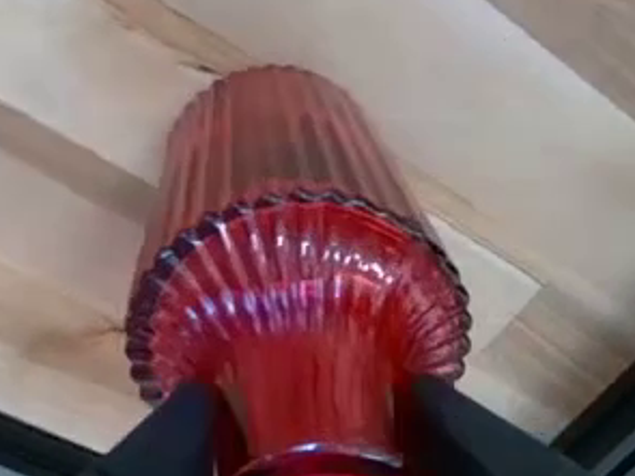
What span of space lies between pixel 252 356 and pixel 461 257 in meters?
0.14

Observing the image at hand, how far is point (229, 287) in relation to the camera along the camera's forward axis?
0.10m

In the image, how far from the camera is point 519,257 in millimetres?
227

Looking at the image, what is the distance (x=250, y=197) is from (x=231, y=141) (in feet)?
0.10

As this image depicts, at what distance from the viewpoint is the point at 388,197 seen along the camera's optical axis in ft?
0.38

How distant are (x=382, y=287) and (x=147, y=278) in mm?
37

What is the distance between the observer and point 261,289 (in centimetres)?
10.3

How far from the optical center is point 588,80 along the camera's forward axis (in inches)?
8.06

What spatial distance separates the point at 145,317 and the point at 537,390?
18.2cm

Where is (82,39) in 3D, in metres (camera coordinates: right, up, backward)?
(-0.060, 0.050, -0.176)

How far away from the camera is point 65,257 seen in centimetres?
20.1

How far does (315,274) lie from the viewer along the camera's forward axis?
104mm

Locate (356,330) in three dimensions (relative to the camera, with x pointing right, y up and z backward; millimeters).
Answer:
(5, -13, -101)

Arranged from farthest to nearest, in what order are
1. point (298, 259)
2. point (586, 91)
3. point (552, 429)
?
1. point (552, 429)
2. point (586, 91)
3. point (298, 259)

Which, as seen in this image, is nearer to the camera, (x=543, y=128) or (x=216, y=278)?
(x=216, y=278)

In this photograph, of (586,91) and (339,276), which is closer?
(339,276)

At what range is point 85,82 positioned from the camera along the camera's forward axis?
180 mm
